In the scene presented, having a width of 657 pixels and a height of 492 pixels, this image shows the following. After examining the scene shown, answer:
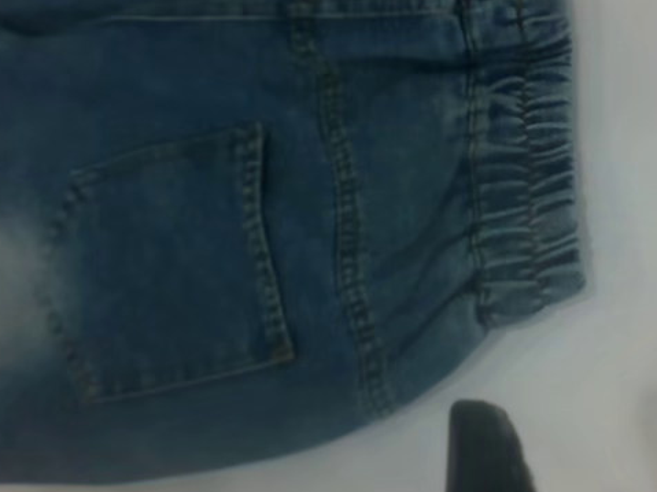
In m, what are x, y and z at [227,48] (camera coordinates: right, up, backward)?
(-0.048, 0.093, -0.390)

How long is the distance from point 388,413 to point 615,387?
0.289 ft

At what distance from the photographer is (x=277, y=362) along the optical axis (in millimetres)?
358

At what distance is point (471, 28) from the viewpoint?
0.35m

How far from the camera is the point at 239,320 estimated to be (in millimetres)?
368

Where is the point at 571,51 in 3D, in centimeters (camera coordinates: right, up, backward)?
(9.8, 7.9, -34.0)

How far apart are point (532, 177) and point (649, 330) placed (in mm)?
72

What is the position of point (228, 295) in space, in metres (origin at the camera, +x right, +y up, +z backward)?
(-0.045, -0.022, -0.371)

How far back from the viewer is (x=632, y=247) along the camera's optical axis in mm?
323

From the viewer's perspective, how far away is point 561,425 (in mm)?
323

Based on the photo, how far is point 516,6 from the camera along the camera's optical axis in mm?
344

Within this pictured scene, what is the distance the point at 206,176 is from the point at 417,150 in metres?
0.10

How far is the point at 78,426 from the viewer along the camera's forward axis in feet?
1.30

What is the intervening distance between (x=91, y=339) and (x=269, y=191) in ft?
0.37

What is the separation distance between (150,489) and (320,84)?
20.2 centimetres

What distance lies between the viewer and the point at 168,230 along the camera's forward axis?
386mm

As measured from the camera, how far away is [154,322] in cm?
38.6

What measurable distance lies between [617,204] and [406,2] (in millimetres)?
122
